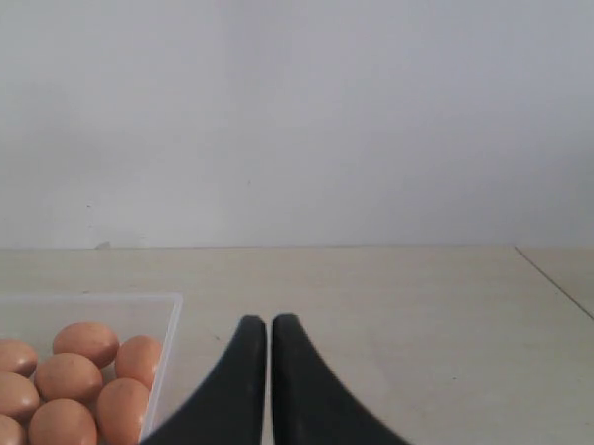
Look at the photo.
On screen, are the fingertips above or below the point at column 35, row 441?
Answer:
Above
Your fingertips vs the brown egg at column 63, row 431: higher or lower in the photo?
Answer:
Higher
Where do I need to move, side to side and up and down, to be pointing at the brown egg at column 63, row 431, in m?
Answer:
Left: 0.139 metres and down: 0.178 metres
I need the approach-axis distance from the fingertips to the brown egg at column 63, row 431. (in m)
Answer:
0.160 metres
